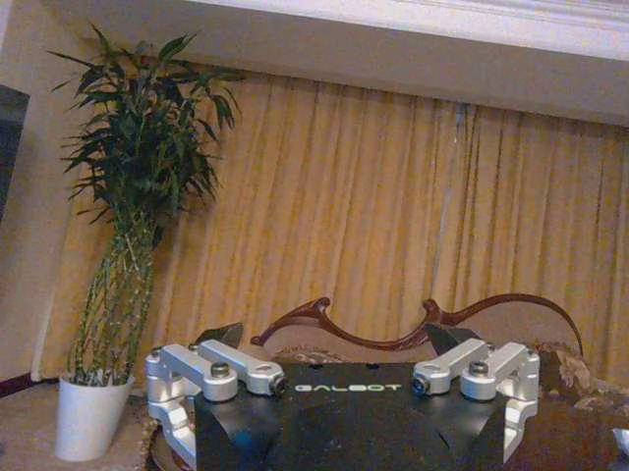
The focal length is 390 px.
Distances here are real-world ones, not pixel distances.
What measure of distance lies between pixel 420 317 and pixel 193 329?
147.0cm

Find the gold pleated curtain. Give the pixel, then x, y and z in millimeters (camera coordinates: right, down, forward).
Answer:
(393, 207), at (521, -219, 2604)

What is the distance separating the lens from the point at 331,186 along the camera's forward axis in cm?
262.0

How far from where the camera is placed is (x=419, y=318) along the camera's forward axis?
2.49 metres

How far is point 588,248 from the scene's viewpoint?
2.57 meters

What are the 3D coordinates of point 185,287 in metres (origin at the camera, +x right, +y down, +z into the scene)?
(-0.869, 0.319, 2.559)

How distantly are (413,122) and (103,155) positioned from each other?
6.372 feet

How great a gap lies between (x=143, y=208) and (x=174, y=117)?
0.58m

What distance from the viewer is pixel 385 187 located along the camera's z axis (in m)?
2.62

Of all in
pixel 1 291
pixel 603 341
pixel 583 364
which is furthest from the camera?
pixel 603 341

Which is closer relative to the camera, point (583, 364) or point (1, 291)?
point (583, 364)

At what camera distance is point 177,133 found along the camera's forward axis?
1.88 m

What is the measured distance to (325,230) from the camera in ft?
8.51

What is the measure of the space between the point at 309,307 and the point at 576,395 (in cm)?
125.5

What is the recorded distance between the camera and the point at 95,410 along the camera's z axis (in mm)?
1767

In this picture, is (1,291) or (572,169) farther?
(572,169)

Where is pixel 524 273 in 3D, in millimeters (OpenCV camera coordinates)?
(1390, 223, 2568)

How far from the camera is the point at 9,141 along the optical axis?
1.79 metres

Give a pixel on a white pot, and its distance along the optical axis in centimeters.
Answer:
(89, 417), 175.8 centimeters
